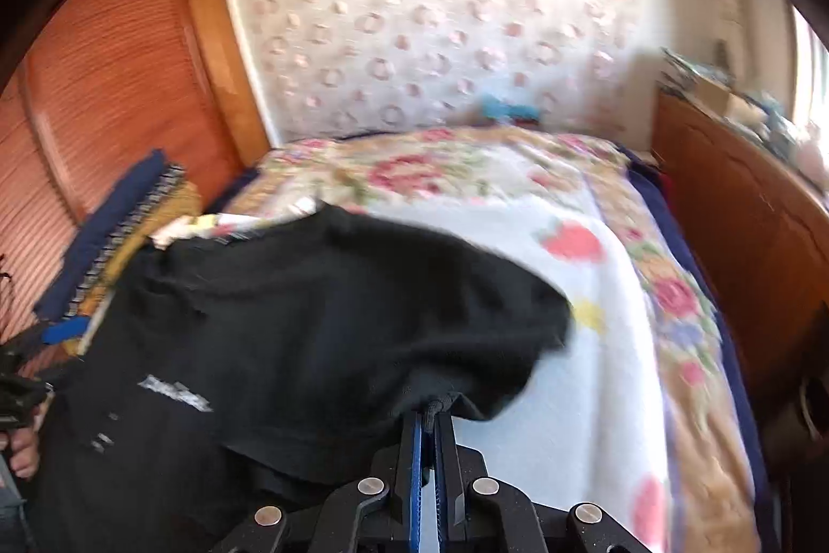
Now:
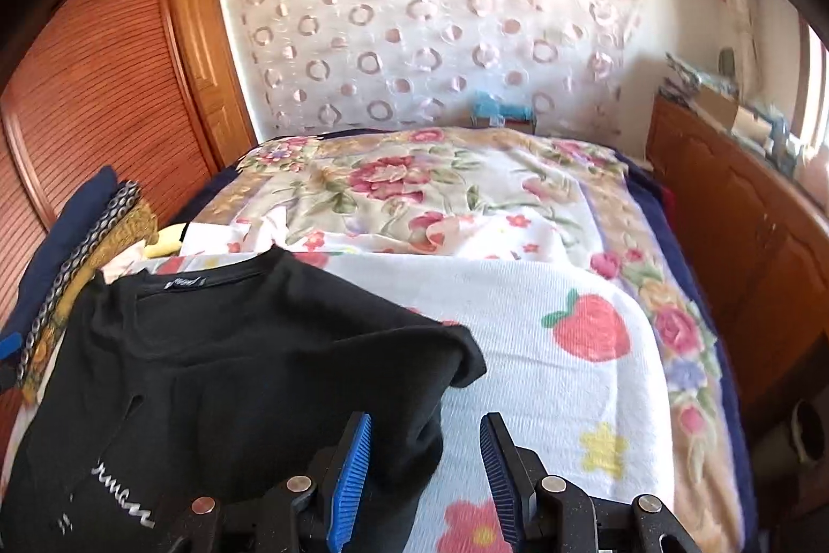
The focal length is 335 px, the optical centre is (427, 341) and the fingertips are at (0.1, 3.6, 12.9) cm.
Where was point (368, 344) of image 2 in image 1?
[413, 267]
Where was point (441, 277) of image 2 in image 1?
[456, 217]
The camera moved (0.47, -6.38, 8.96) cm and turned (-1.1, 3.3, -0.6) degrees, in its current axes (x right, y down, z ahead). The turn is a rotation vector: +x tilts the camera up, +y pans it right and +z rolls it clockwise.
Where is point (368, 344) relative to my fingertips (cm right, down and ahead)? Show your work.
Match in image 1: (413, 267)
Lens distortion: small
With the camera's turn undone = (413, 267) rotated by (1.1, -3.3, 0.6) degrees = (394, 260)
Disparity in y = 260 - 344 = -84 px
Pixels from centre = 260 - 341 = -81 px
Depth = (focal length * move down - pixels from centre * move ahead) / disparity = (335 * (-6.38) - (-81) * 8.96) / (-84) = (-2137.3 - (-725.76)) / (-84) = -1411.54 / (-84) = 16.8 cm
Right of the camera = (x - centre x) * depth / focal length = (368 - 427) * 16.8 / 335 = -3.0 cm
Down from the camera = (y - centre y) * depth / focal length = (344 - 341) * 16.8 / 335 = 0.2 cm
From the fingertips = (right, down, depth) - fingertips = (-3.0, 0.2, 16.8) - (0.1, 3.6, 12.9) = (-3.1, -3.4, 3.9) cm
Between the fingers? no
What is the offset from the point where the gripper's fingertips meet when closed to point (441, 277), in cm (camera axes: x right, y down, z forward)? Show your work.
Match in image 1: (456, 217)
Lens distortion: too large to triangulate
Estimated depth: about 21.7 cm
Right of the camera = (x - centre x) * depth / focal length = (441 - 427) * 21.7 / 335 = 0.9 cm
Down from the camera = (y - centre y) * depth / focal length = (277 - 341) * 21.7 / 335 = -4.1 cm
From the fingertips = (right, down, depth) - fingertips = (0.9, -4.1, 21.7) - (0.1, 3.6, 12.9) = (0.8, -7.7, 8.8) cm
Between the fingers? no
